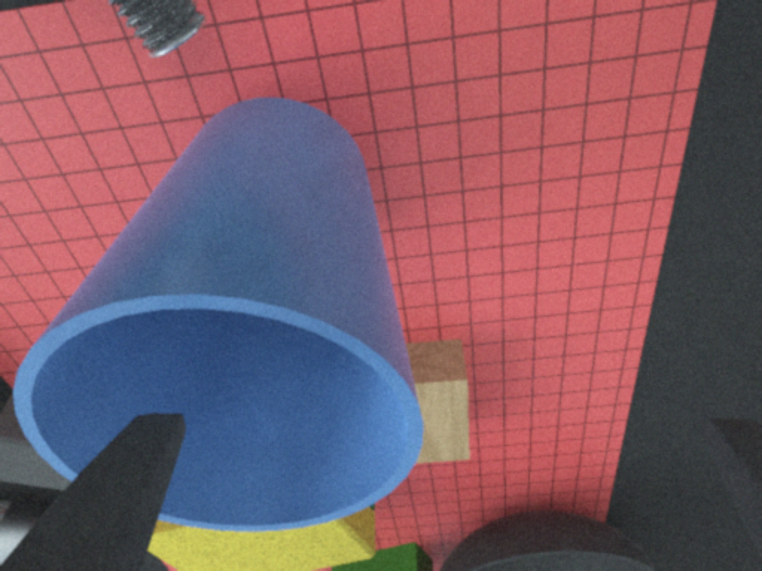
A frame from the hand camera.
### gripper has to go right for the cup?
No.

### In this picture, the bowl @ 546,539 is left of the gripper or right? Answer in a sentence.
Measured against the claw, the bowl lies right.

### Advance the TCP 10 cm along its approach direction: would it remain short of the cup?
No.

### Point 194,11 is on the left or the right of the end effector? Answer in a sentence.
From the hand's current position, point 194,11 is to the left.

